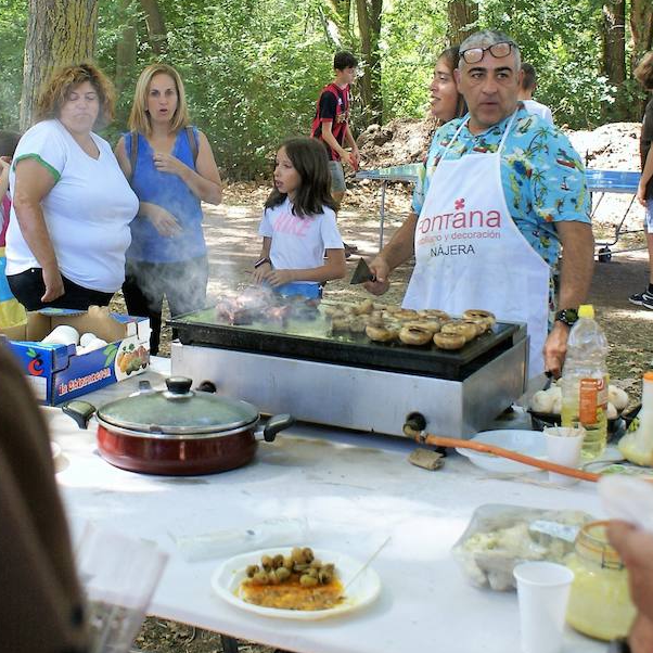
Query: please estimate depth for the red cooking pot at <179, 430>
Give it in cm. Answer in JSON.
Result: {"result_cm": 216.2}
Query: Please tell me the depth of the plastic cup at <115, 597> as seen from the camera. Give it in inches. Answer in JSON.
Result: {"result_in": 50.7}
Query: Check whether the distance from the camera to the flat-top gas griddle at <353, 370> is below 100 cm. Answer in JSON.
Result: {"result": false}
